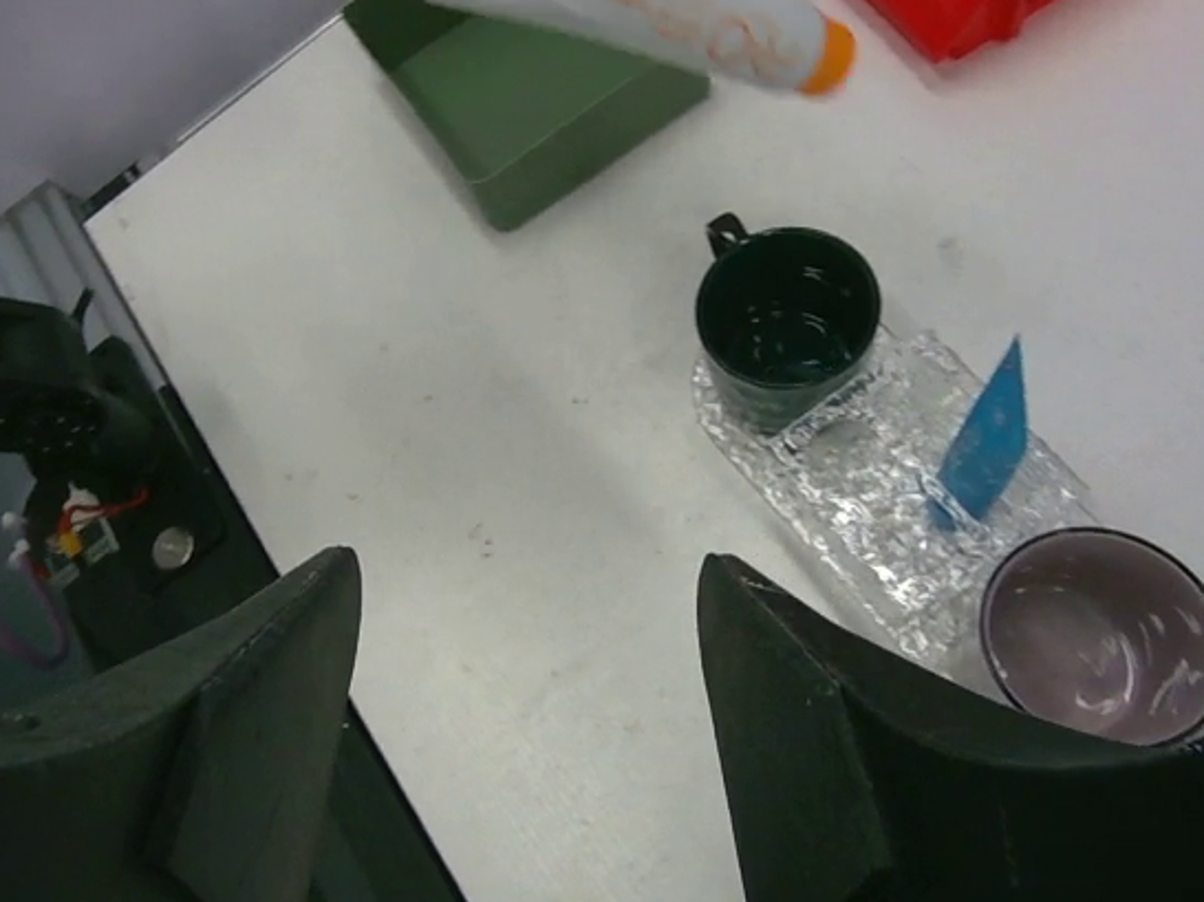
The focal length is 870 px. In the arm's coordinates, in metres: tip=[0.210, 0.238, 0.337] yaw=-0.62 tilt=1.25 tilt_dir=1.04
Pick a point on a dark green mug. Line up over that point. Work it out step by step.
Dark green mug: pixel (788, 312)
Going straight down, the gripper lands at: (703, 722)
Error right in the image ≈ 0.064 m
Error up in the image ≈ 0.223 m
Image right, in the arm's axes = (cos(yaw), sin(yaw)) = (cos(-0.62), sin(-0.62)) = (0.814, -0.581)
Image up, in the arm's axes = (-sin(yaw), cos(yaw)) = (0.581, 0.814)
Move = error right · image right + error up · image up = 0.064 · (0.814, -0.581) + 0.223 · (0.581, 0.814) = (0.182, 0.144) m
Target = tip + move = (0.210, 0.238) + (0.182, 0.144) = (0.392, 0.382) m
Distance to move = √(0.182² + 0.144²) = 0.232 m
Lined up to begin with (within 0.02 m)? 0.232 ≥ 0.02, so no
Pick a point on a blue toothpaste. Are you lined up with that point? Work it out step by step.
Blue toothpaste: pixel (989, 433)
Going straight down, the gripper lands at: (703, 722)
Error right in the image ≈ 0.129 m
Error up in the image ≈ 0.097 m
Image right, in the arm's axes = (cos(yaw), sin(yaw)) = (cos(-0.62), sin(-0.62)) = (0.814, -0.581)
Image up, in the arm's axes = (-sin(yaw), cos(yaw)) = (0.581, 0.814)
Move = error right · image right + error up · image up = 0.129 · (0.814, -0.581) + 0.097 · (0.581, 0.814) = (0.161, 0.004) m
Target = tip + move = (0.210, 0.238) + (0.161, 0.004) = (0.371, 0.242) m
Distance to move = √(0.161² + 0.004²) = 0.161 m
Lined up (within 0.02 m)? 0.161 ≥ 0.02, so no
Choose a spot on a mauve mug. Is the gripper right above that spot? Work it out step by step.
Mauve mug: pixel (1103, 631)
Going straight down, the gripper lands at: (703, 722)
Error right in the image ≈ 0.191 m
Error up in the image ≈ 0.036 m
Image right, in the arm's axes = (cos(yaw), sin(yaw)) = (cos(-0.62), sin(-0.62)) = (0.814, -0.581)
Image up, in the arm's axes = (-sin(yaw), cos(yaw)) = (0.581, 0.814)
Move = error right · image right + error up · image up = 0.191 · (0.814, -0.581) + 0.036 · (0.581, 0.814) = (0.176, -0.082) m
Target = tip + move = (0.210, 0.238) + (0.176, -0.082) = (0.386, 0.156) m
Distance to move = √(0.176² + (-0.082)²) = 0.194 m
Lined up (within 0.02 m)? 0.194 ≥ 0.02, so no
